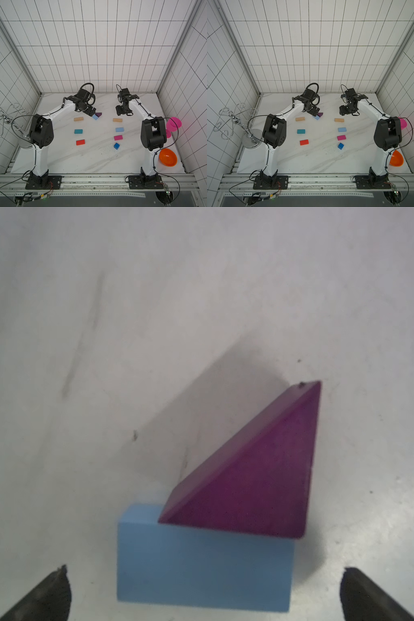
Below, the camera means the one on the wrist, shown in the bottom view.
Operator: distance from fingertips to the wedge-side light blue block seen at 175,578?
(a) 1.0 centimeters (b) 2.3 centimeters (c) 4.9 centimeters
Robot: a
